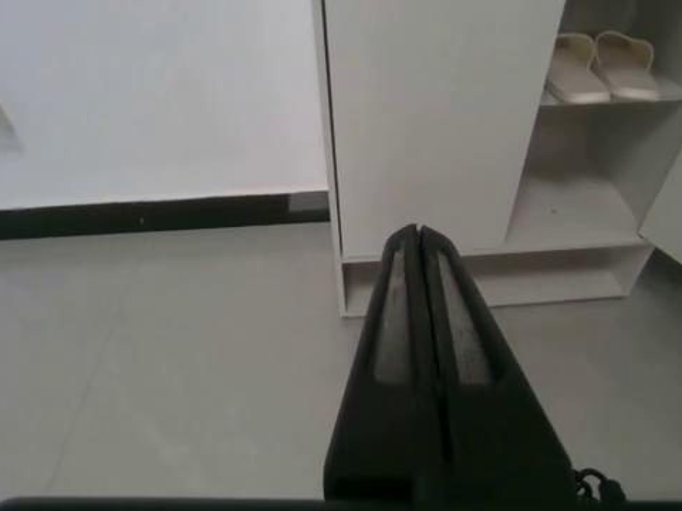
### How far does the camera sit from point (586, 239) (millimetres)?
Approx. 614 millimetres.

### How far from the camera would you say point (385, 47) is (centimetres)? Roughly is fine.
Approx. 42 centimetres.

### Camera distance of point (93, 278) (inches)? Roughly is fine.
Approx. 31 inches.

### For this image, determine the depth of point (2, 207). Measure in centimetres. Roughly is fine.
Approx. 82 centimetres.

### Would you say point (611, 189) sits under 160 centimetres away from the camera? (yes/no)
Yes.

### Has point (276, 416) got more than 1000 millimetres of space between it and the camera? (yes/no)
No.

